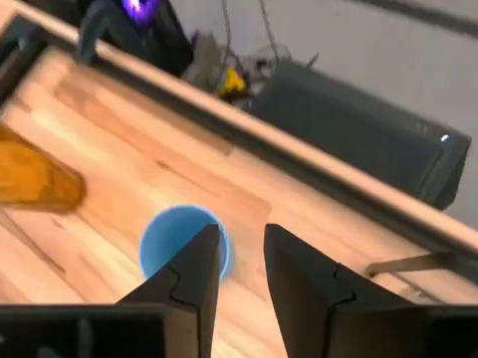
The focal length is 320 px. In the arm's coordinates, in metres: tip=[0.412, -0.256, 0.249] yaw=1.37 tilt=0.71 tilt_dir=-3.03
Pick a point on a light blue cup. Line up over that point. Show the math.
Light blue cup: pixel (179, 222)
Where the gripper would land: (286, 268)
Offset right in the picture ≈ -0.089 m
Offset up in the picture ≈ 0.039 m
Picture right, in the arm's axes = (cos(yaw), sin(yaw)) = (cos(1.37), sin(1.37)) = (0.199, 0.980)
Picture up, in the arm's axes = (-sin(yaw), cos(yaw)) = (-0.980, 0.199)
Move = offset right × picture right + offset up × picture up = -0.089 × (0.199, 0.980) + 0.039 × (-0.980, 0.199) = (-0.056, -0.079) m
Goal = tip + move = (0.412, -0.256) + (-0.056, -0.079) = (0.356, -0.335) m
Distance to move = √((-0.056)² + (-0.079)²) = 0.097 m
Lined up before the move (within 0.02 m)? 0.097 ≥ 0.02, so no
